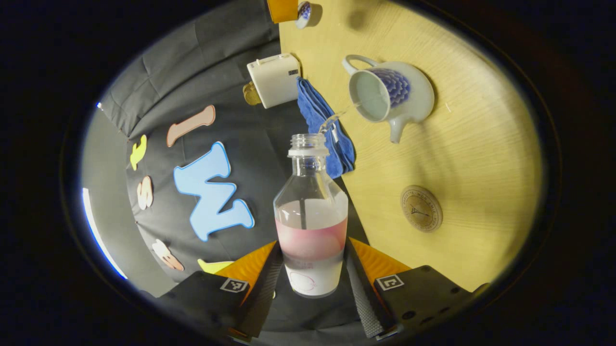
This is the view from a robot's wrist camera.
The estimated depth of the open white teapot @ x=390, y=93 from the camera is 92 millimeters.
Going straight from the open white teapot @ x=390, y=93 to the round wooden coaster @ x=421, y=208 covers 211 millimeters.
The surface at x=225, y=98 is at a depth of 516 millimeters.
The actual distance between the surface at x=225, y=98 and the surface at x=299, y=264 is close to 710 millimeters.
